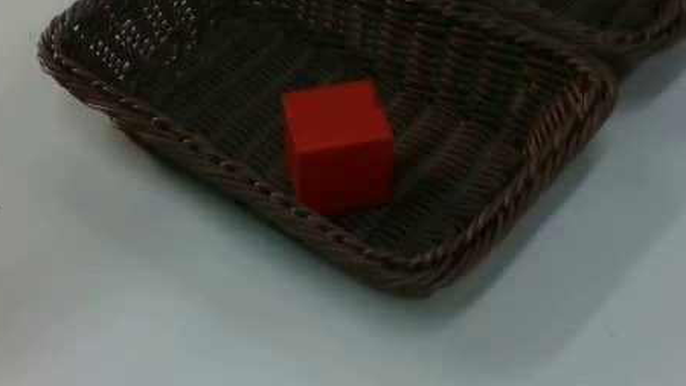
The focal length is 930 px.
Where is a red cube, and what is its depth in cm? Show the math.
Pixel: (336, 127)
Endpoints: (329, 85), (348, 209)
Apparent size = √((348 − 329)² + (209 − 85)²) = 125 px
True size ≈ 6.8 cm
Distance = focal length × true size / apparent size = 930 × 6.8 / 125 = 50.6 cm
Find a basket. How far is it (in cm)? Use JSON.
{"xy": [244, 12], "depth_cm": 63.3}
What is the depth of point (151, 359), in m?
0.469
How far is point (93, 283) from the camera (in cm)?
50.3
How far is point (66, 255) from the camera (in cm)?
51.7
